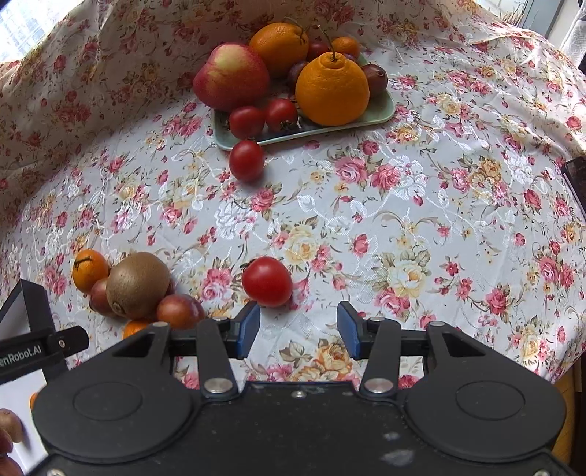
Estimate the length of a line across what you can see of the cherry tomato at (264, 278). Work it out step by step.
Actual size ≈ 3.7 cm
Edges: (249, 263), (287, 302)
Size in pixels = √((287 − 249)² + (302 − 263)²) = 54 px
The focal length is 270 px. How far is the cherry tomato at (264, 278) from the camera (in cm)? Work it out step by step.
Distance from the camera = focal length × actual size ÷ size in pixels = 270 × 3.7 ÷ 54 = 18.5 cm
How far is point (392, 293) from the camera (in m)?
0.19
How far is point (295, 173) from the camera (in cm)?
23.2
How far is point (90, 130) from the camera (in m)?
0.27
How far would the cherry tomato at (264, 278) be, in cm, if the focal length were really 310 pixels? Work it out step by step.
Distance from the camera = focal length × actual size ÷ size in pixels = 310 × 3.7 ÷ 54 = 21.2 cm
